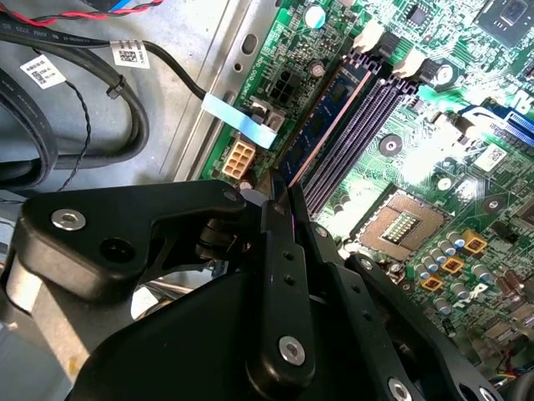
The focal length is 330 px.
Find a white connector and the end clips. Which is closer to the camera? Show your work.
White connector: pixel (238, 158), depth ≈ 16.1 cm
End clips: pixel (367, 38), depth ≈ 12.9 cm
Depths: 12.9 < 16.1
Answer: end clips
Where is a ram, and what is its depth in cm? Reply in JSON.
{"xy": [334, 104], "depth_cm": 14.7}
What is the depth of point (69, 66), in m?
0.158
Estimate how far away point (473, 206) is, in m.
0.189
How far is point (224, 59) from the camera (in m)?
0.161
